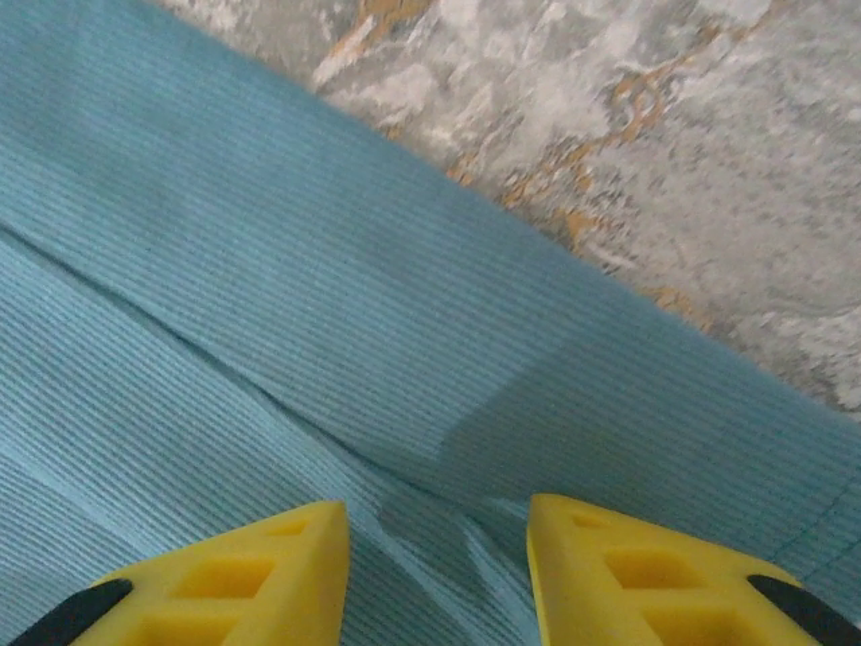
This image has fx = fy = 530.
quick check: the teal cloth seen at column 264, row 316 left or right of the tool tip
For the teal cloth seen at column 264, row 316, it's left.
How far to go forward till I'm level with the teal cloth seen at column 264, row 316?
Still 0.02 m.
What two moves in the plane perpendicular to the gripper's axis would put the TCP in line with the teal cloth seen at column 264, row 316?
Go 0.03 m left and 0.03 m up.
